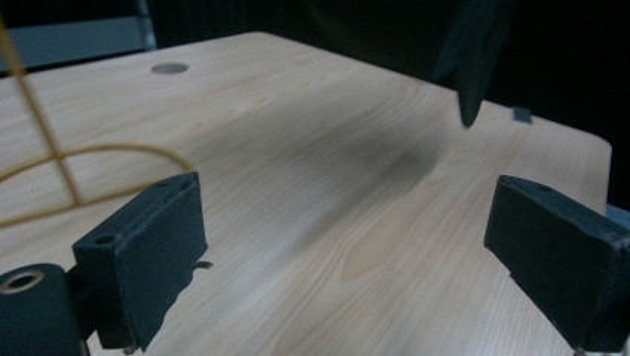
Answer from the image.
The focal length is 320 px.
Operator: Under 9.5 cm from the camera, pixel <281, 281>?
(A) No (B) Yes
Robot: (A) No
Operator: Using depth, how far is pixel <183, 100> from pixel <60, 163>?
(A) 34.7 cm (B) 19.5 cm
Robot: (B) 19.5 cm
Operator: Can you tell how far pixel <73, 109> is from the camera?
(A) 21.9 cm (B) 86.5 cm (C) 54.7 cm (D) 34.6 cm
Robot: (D) 34.6 cm
Operator: Which is nearer to us in this shot, pixel <260, 28> or pixel <320, 104>?
(A) pixel <320, 104> (B) pixel <260, 28>
Robot: (A) pixel <320, 104>
Operator: Determine whether pixel <183, 100> is positioned at a distance of less than 70 cm from the camera.
(A) Yes (B) No
Robot: (A) Yes
Operator: Any idea how far pixel <193, 214> is from pixel <260, 28>?
(A) 285.2 cm (B) 158.4 cm
Robot: (B) 158.4 cm
Operator: Looking at this photo, what's the depth of pixel <60, 163>?
(A) 20.4 cm (B) 39.5 cm
Robot: (A) 20.4 cm
Operator: Find the depth of pixel <193, 214>.
(A) 13.7 cm (B) 8.7 cm
Robot: (B) 8.7 cm
